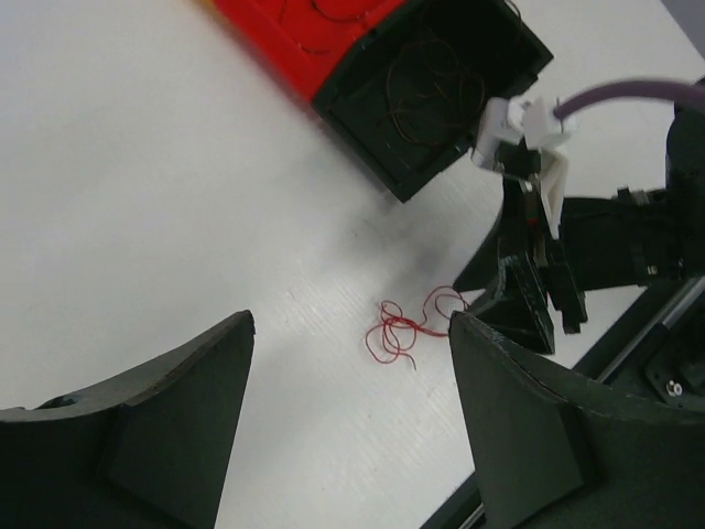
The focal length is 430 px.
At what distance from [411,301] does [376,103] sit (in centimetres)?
19.1

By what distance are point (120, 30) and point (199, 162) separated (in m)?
0.134

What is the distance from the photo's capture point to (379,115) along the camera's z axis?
41.1cm

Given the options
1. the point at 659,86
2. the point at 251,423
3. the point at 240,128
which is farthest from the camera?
the point at 240,128

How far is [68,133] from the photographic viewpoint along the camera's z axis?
1.141 feet

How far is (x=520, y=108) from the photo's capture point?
0.765 feet

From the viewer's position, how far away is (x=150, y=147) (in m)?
0.361

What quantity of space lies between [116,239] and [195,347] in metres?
0.286

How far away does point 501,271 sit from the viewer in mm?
255

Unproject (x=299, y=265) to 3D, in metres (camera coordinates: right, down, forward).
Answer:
(-0.048, -0.005, 0.376)

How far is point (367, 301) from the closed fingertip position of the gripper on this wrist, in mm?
237

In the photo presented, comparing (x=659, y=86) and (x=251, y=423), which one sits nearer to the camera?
(x=659, y=86)

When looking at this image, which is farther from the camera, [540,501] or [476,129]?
[476,129]

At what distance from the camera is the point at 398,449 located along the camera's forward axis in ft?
1.223

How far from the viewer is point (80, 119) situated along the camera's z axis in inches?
13.84

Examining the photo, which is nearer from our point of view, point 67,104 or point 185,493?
point 185,493

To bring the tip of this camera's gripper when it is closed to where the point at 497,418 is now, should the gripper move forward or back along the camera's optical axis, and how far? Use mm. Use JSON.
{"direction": "back", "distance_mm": 49}

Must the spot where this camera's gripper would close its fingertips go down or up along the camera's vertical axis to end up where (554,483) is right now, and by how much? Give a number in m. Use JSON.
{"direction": "down", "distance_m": 0.018}

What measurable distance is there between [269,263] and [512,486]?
30.4cm

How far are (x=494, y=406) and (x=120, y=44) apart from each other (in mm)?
420

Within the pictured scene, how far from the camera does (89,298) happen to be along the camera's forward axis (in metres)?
0.334

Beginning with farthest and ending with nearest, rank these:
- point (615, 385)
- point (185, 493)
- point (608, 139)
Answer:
point (608, 139) → point (615, 385) → point (185, 493)

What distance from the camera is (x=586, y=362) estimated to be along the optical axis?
43.1cm

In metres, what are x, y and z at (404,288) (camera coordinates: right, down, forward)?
(0.046, 0.016, 0.395)

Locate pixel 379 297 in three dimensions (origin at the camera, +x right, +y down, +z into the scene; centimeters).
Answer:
(2.2, 2.3, 38.9)

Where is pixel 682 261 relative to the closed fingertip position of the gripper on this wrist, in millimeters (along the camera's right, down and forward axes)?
(184, -22, 89)

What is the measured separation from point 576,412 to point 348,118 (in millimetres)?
340
